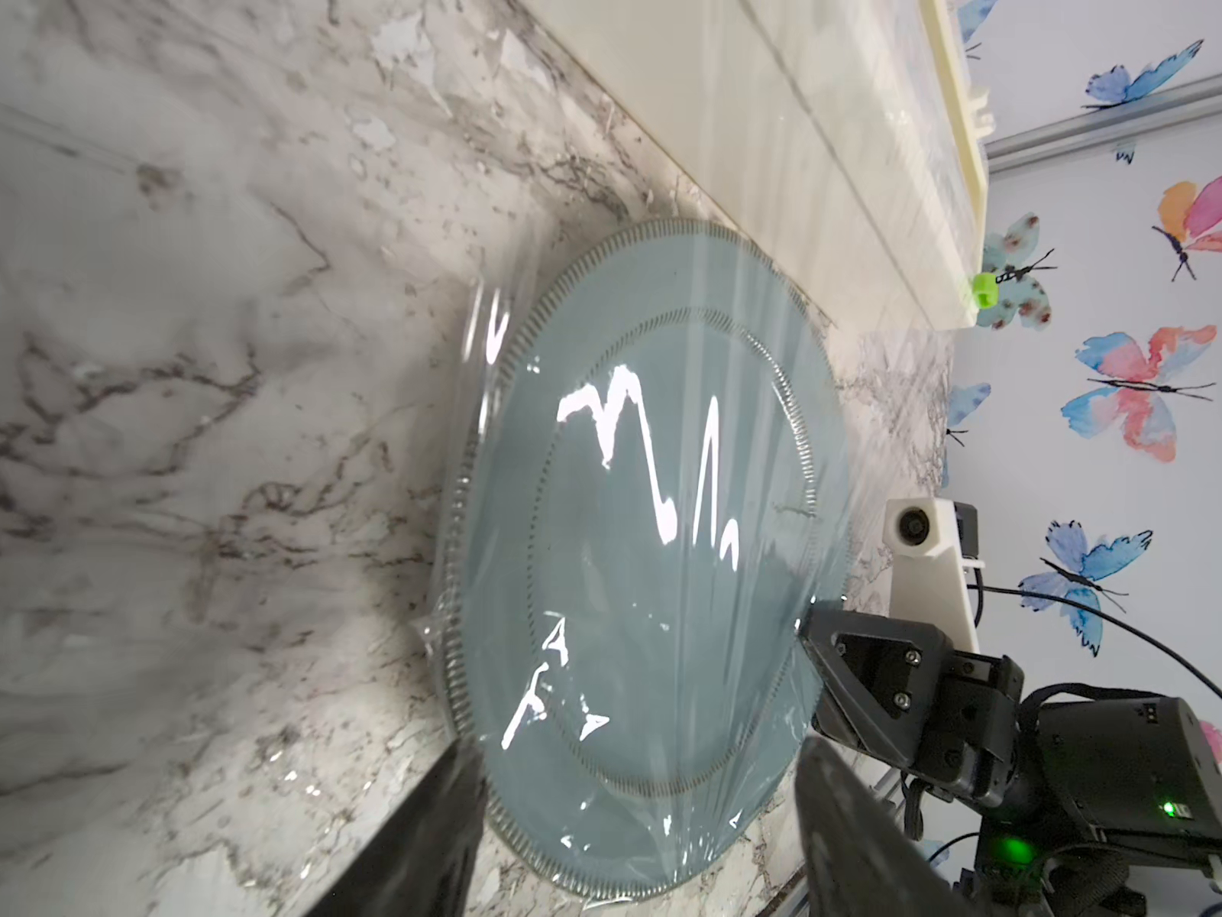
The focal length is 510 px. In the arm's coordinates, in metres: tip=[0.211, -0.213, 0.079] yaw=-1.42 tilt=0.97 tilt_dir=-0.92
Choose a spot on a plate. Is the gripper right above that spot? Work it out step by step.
Plate: pixel (648, 526)
Spot straight below the gripper: (458, 673)
Offset right in the image: about 0.071 m
Offset up in the image: about 0.026 m
Image right, in the arm's axes = (cos(yaw), sin(yaw)) = (cos(-1.42), sin(-1.42)) = (0.150, -0.989)
Image up, in the arm's axes = (-sin(yaw), cos(yaw)) = (0.989, 0.150)
Move = offset right * image right + offset up * image up = 0.071 * (0.150, -0.989) + 0.026 * (0.989, 0.150) = (0.036, -0.066) m
Goal = tip + move = (0.211, -0.213) + (0.036, -0.066) = (0.247, -0.279) m
Distance to move = sqrt(0.036^2 + (-0.066)^2) = 0.075 m
Lined up (within 0.02 m)? 0.075 >= 0.02, so no
